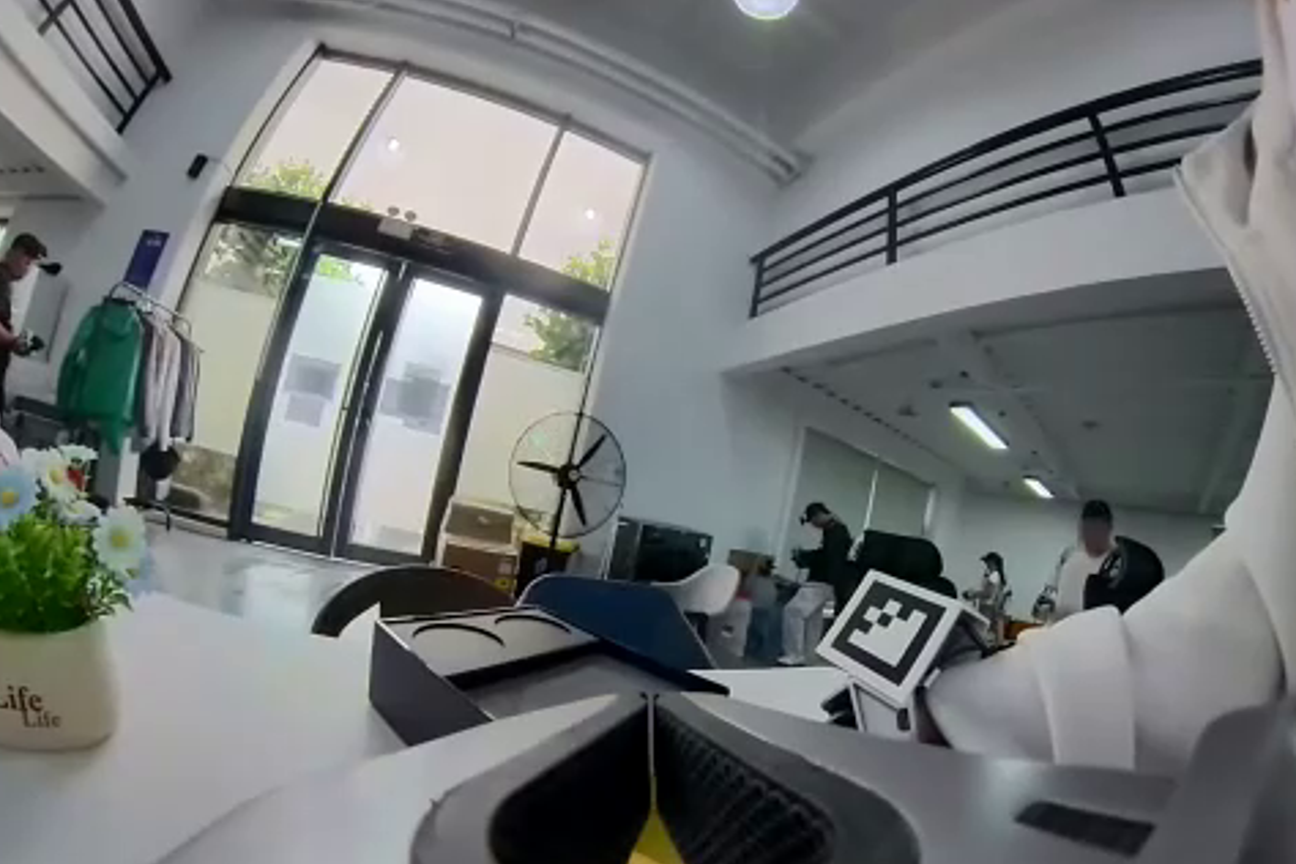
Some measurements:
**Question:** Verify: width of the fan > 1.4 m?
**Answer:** no

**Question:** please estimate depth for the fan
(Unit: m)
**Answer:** around 2.48 m

